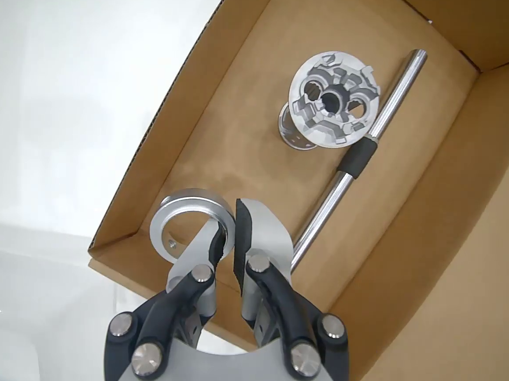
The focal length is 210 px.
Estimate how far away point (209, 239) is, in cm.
10.3
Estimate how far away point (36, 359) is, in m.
0.215
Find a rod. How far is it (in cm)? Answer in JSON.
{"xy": [354, 161], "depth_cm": 17.7}
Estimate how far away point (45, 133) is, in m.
0.180
